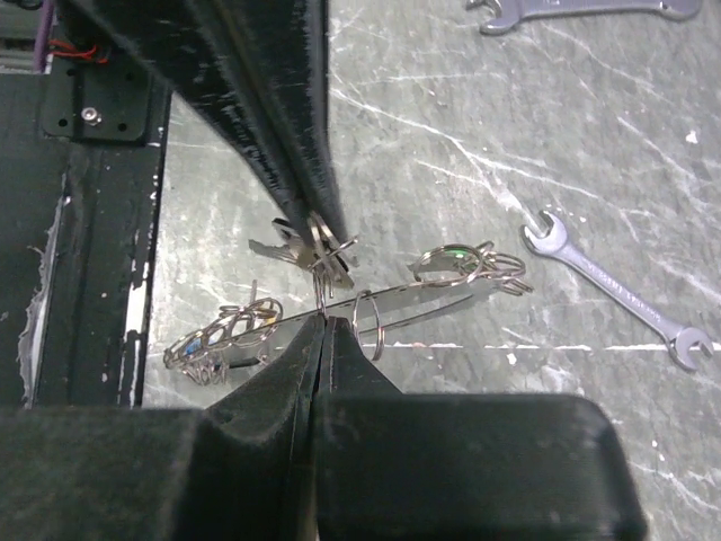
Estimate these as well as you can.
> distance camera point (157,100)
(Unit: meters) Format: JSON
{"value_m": 0.355}
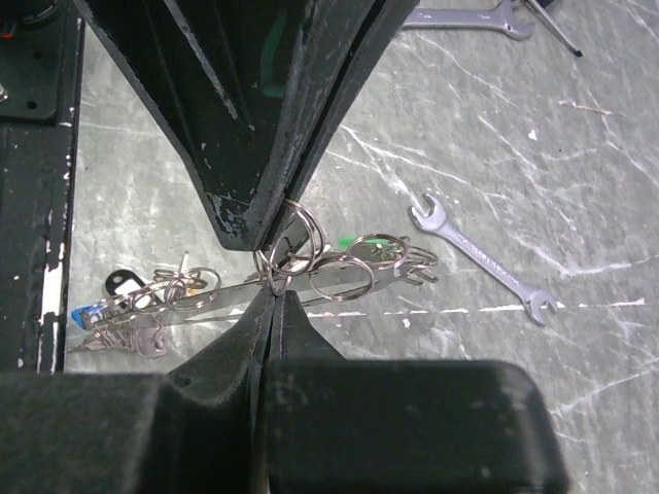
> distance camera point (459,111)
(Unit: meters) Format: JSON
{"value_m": 0.453}
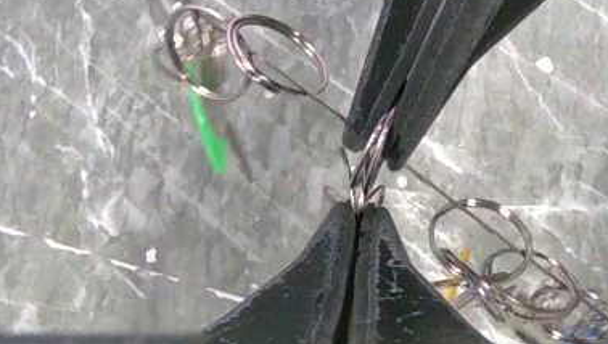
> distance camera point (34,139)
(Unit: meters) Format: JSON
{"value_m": 0.431}
